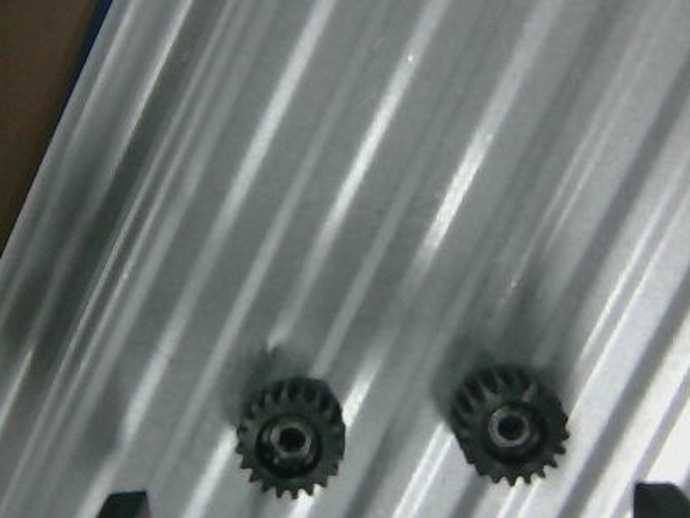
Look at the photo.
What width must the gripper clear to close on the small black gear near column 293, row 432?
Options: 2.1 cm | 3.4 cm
2.1 cm
